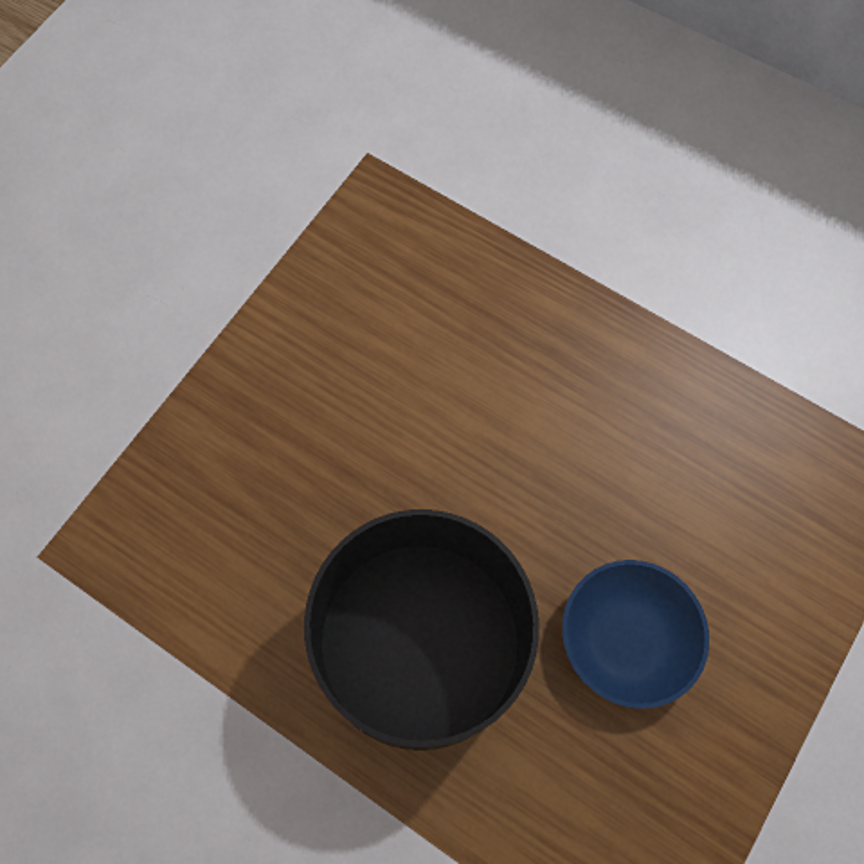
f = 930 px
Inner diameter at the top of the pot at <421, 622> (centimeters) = 12.5 centimetres
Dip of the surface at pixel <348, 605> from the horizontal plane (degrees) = 0°
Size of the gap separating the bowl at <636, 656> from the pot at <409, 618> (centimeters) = 2.3 centimetres
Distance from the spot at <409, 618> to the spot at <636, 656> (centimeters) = 14.7 centimetres
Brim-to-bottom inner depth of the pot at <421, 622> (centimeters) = 8.0 centimetres
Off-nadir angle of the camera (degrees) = 20°
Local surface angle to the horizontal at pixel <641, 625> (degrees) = 0°
